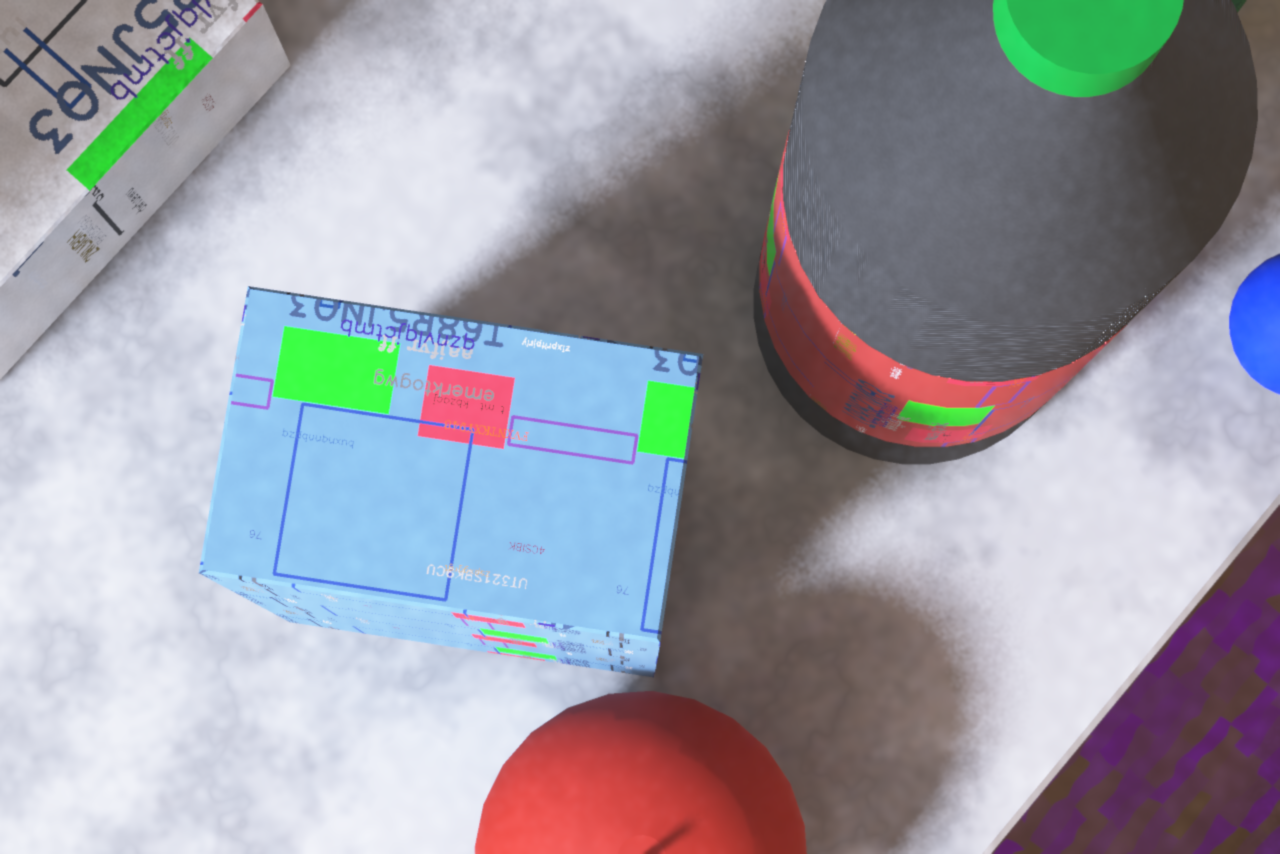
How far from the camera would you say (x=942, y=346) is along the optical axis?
23.61 inches

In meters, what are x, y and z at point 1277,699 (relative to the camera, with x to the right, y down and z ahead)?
(0.354, 0.152, 1.625)

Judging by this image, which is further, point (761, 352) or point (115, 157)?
point (761, 352)

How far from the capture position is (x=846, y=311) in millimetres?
622

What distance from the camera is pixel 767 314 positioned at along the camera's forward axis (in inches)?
29.20

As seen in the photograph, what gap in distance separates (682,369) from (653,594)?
0.159 ft

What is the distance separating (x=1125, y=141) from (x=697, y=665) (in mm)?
295

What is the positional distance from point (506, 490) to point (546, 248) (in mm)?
188

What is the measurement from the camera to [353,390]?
621 millimetres

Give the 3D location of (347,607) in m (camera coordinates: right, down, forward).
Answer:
(-0.066, 0.041, 0.663)

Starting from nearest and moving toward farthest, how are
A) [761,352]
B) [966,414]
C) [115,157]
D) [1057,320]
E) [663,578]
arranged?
[1057,320], [663,578], [966,414], [115,157], [761,352]

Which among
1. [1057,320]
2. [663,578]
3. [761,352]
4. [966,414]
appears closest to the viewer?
[1057,320]

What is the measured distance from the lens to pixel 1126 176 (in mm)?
528

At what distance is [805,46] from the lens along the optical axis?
0.804 meters

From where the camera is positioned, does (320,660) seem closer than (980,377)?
No

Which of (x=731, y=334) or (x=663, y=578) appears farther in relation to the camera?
(x=731, y=334)

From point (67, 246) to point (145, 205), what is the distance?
3.7cm

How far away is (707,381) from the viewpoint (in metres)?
0.792

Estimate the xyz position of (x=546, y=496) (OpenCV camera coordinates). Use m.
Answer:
(-0.020, 0.015, 0.619)

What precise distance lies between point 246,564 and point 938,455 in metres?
0.224

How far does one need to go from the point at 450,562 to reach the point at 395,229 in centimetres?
20.0

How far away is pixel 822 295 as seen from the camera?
2.077ft

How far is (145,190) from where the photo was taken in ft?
2.541
